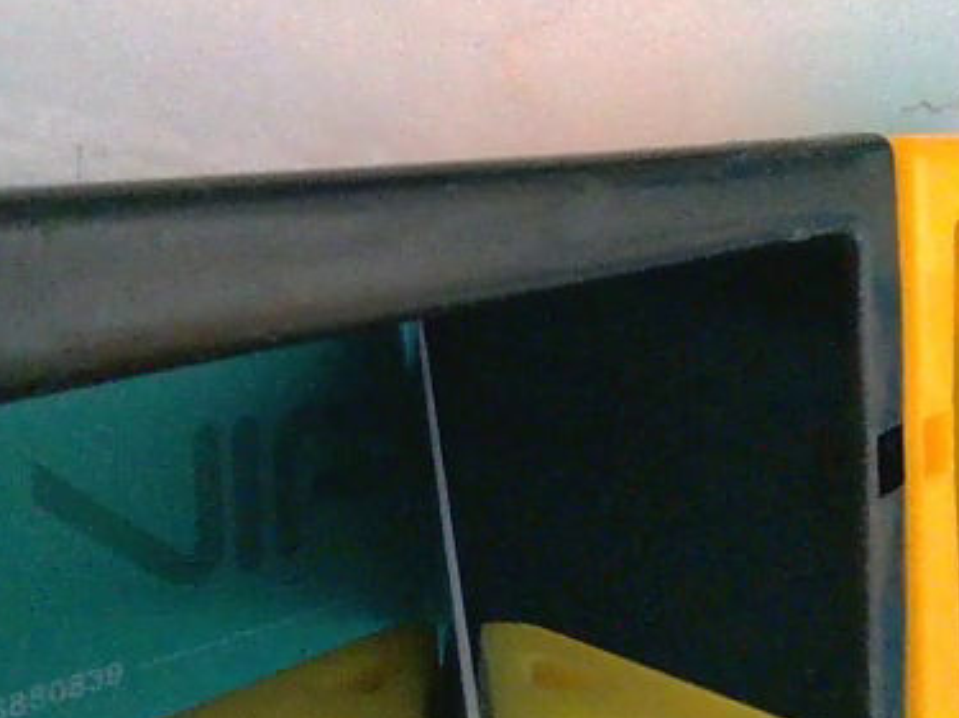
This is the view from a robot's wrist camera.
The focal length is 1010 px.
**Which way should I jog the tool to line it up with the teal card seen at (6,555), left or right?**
Left

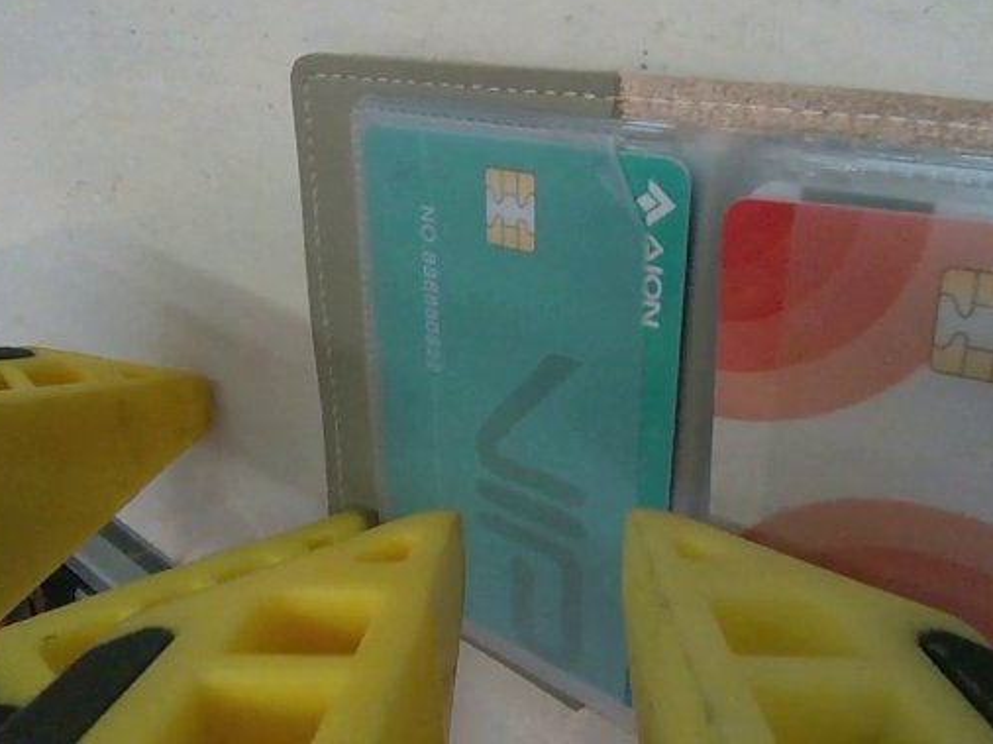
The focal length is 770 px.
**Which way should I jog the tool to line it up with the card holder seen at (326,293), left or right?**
Left

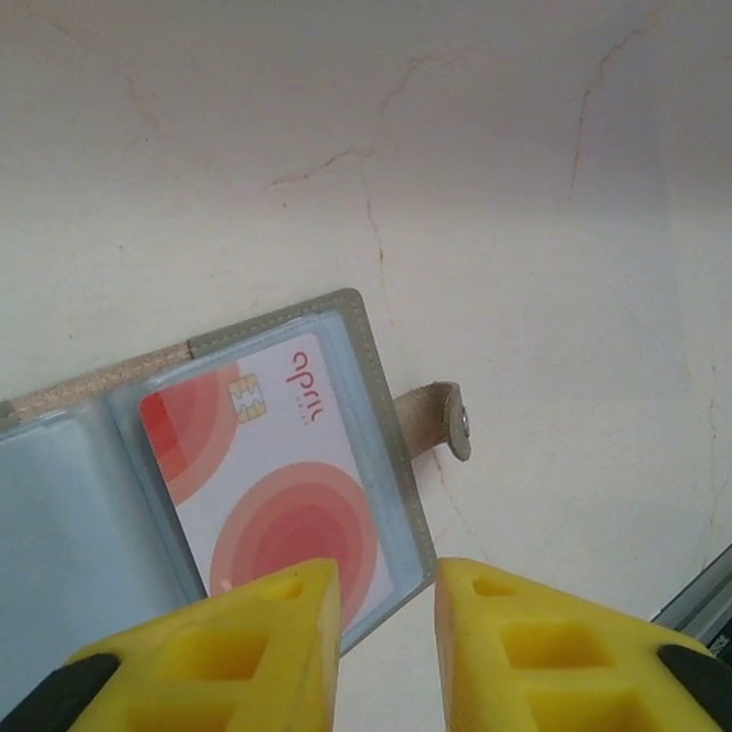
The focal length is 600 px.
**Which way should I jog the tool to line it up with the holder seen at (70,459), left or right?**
Left

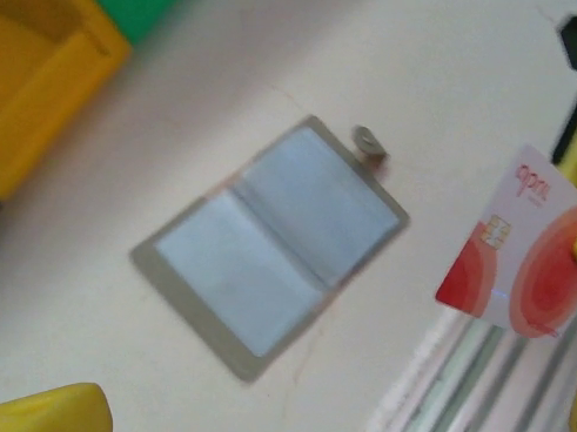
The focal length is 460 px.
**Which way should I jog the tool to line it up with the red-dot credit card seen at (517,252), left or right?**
Right

